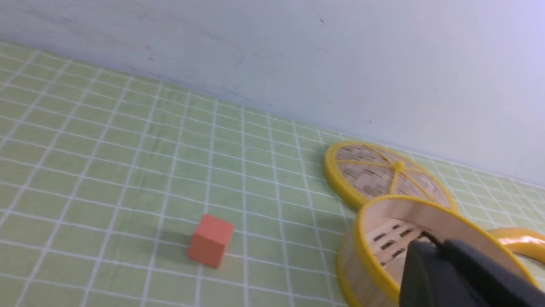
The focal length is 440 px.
<question>Estimate how far from the lens the point at (209, 223) is. Use metres.</question>
<answer>It's 0.456 m away.</answer>
<question>Compute the depth of the point at (74, 168) in camera coordinates. Use metres.</question>
<answer>The camera is 0.512 m from the point at (74, 168).</answer>
<question>what depth is the point at (325, 92) at
Use metres.</question>
<answer>Close to 0.795 m.</answer>
<question>Determine whether the point at (240, 136) is positioned at a distance of less than 1 m from the camera. (Y/N)</question>
<answer>Y</answer>
<question>How far is the point at (136, 102) from where the picture was taken? Use metres.</question>
<answer>0.683 m.</answer>
<question>What's the as-the-crow-flies distance from the point at (209, 223) to the point at (74, 168)? Use metres.</question>
<answer>I'd say 0.184 m.</answer>
<question>How far does the camera sit from the point at (506, 168)? Use metres.</question>
<answer>About 0.915 m.</answer>
<question>Tell me how far into the scene the point at (487, 147) sits, measured from the camera. Use metres.</question>
<answer>Somewhere near 0.884 m.</answer>
